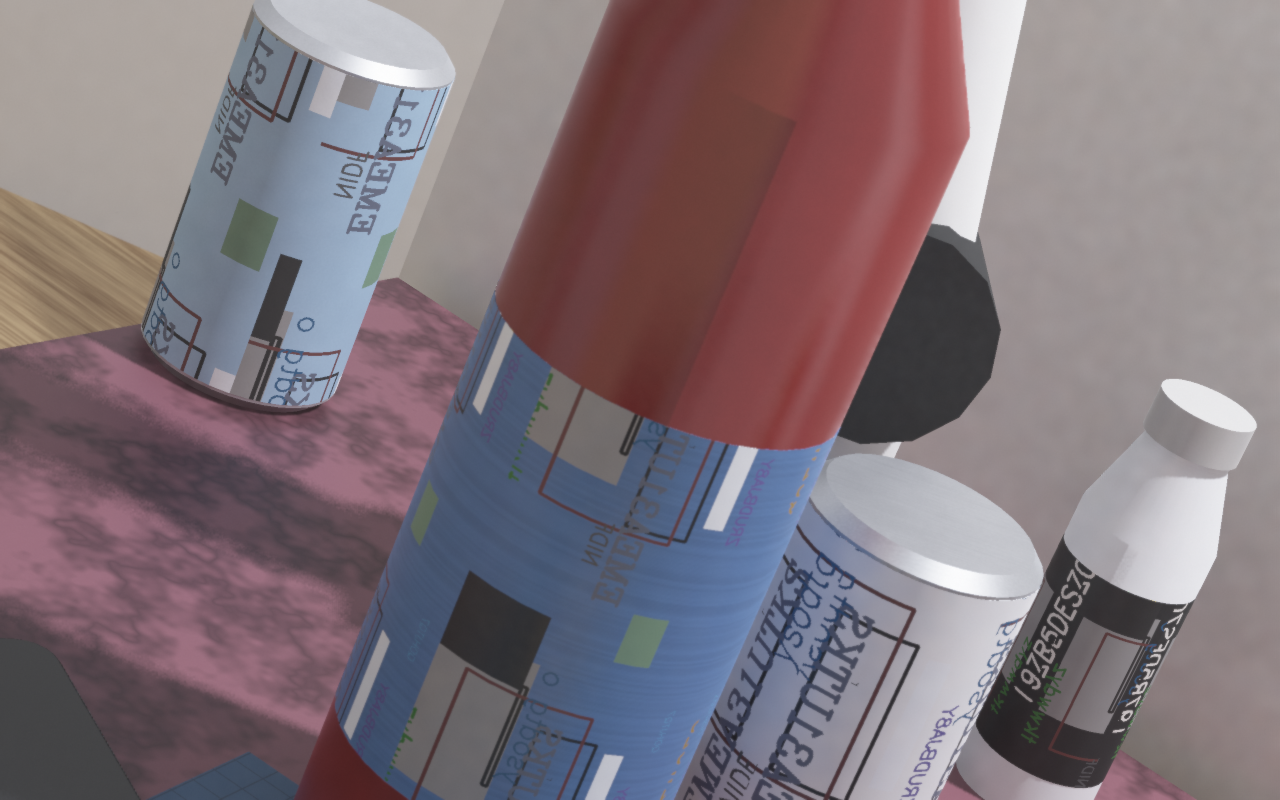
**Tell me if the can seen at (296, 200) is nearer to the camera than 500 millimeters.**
no

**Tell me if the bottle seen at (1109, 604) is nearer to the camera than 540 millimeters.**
no

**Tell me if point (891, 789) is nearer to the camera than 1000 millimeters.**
yes

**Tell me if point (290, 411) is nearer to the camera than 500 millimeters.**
no

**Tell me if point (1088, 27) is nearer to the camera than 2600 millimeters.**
yes

